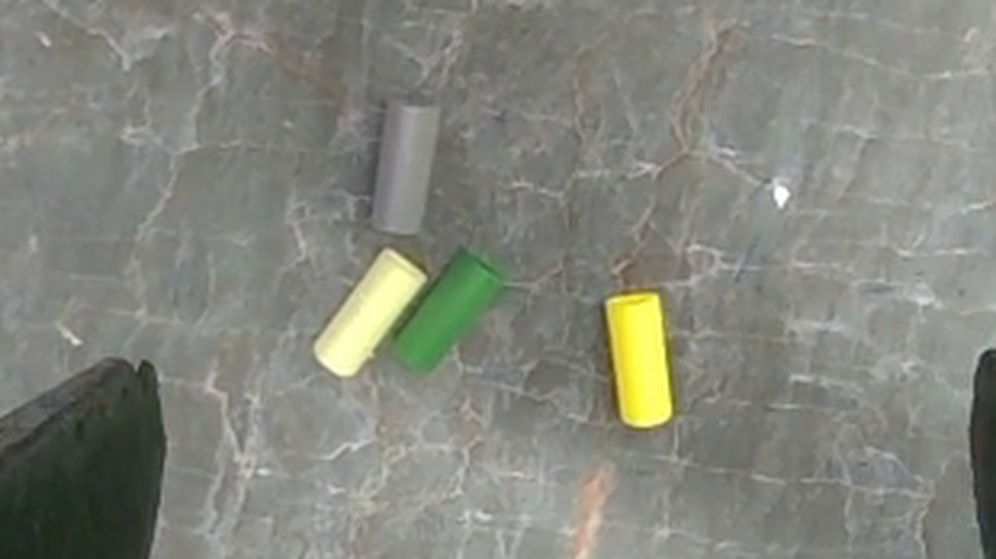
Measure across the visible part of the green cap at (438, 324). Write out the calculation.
True size ≈ 3.2 cm
Endpoints: (406, 368), (487, 260)
Size in the image = sqrt((487 - 406)^2 + (368 - 260)^2) = 135 px
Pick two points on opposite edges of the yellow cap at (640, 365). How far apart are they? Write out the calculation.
True size ≈ 3.2 cm
Endpoints: (633, 292), (646, 427)
Size in the image = sqrt((646 - 633)^2 + (427 - 292)^2) = 136 px
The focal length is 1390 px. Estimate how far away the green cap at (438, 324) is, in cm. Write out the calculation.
Depth = focal length * true size / size in the image = 1390 * 3.2 / 135 = 32.9 cm
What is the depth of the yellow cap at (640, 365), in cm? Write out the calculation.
Depth = focal length * true size / size in the image = 1390 * 3.2 / 136 = 32.7 cm
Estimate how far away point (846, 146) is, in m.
0.333
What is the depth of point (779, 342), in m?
0.339
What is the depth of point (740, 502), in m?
0.344
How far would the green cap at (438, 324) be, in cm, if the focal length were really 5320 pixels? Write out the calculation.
Depth = focal length * true size / size in the image = 5320 * 3.2 / 135 = 126.1 cm
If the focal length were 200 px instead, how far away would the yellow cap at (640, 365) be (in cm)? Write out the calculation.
Depth = focal length * true size / size in the image = 200 * 3.2 / 136 = 4.7 cm
